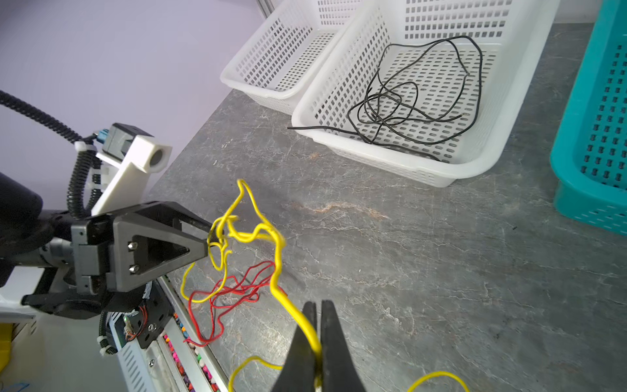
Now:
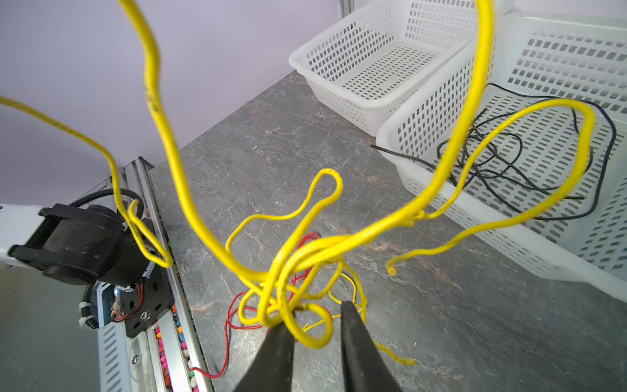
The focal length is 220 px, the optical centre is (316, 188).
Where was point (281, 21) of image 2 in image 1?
[212, 44]
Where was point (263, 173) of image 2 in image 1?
[225, 182]
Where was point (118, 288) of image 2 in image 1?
[125, 315]
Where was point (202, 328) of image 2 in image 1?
[199, 320]
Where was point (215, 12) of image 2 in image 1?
[148, 57]
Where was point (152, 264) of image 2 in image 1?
[148, 286]
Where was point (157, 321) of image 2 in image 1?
[164, 329]
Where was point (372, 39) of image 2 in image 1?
[293, 35]
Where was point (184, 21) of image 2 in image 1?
[122, 73]
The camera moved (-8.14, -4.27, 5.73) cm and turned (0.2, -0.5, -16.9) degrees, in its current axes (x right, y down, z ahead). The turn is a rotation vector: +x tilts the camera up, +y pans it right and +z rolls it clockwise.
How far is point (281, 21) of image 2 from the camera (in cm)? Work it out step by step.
Match in image 1: (212, 44)
Lens distortion: small, but non-square pixels can throw off triangulation
Depth ≈ 60.8 cm
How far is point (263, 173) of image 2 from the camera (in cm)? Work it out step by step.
Match in image 1: (225, 182)
Lens distortion: small
Without the rotation = (225, 182) rotated by (-0.2, 0.5, 16.9) degrees = (233, 157)
Shift in x = 233 - 263 = -30 px
Pixels from centre = 233 - 316 = -83 px
Depth = (focal length · move right - pixels from centre · move ahead) / shift = (220 · (-8.14) - (-83) · 5.73) / (-30) = (-1790.8 - (-475.59)) / (-30) = -1315.21 / (-30) = 43.8 cm
